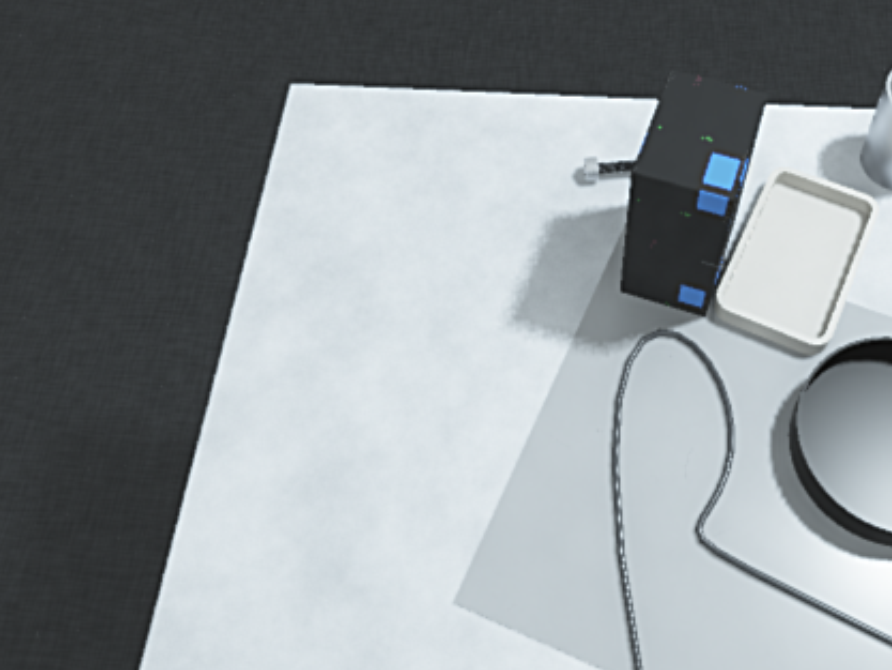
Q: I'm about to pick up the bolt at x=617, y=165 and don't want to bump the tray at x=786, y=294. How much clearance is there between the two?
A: Around 8 cm
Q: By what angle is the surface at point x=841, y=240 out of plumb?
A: Around 90°
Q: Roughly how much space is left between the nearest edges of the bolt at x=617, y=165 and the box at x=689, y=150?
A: Around 2 cm
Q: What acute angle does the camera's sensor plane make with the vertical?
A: Around 63°
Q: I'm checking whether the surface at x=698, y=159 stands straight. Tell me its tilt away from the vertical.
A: Around 90°
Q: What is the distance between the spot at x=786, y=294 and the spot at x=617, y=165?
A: Around 16 cm
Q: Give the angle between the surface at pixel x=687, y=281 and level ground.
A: Around 90°
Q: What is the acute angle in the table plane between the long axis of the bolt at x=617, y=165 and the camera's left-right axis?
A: Around 2°
